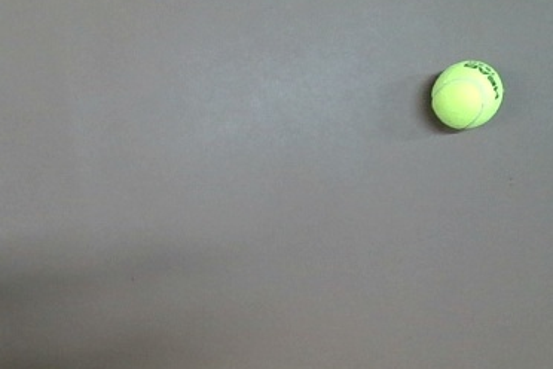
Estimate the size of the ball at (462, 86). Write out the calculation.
Real size ≈ 6.4 cm
Opposite edges: (453, 66), (481, 124)
Apparent size = √((481 - 453)² + (124 - 66)²) = 64 px
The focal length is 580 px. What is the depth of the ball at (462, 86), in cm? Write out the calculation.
Distance = focal length · real size / apparent size = 580 · 6.4 / 64 = 58.0 cm
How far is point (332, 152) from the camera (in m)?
0.63
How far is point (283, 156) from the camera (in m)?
0.63
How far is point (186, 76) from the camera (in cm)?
61.0
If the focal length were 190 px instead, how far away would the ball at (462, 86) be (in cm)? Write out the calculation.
Distance = focal length · real size / apparent size = 190 · 6.4 / 64 = 19.0 cm
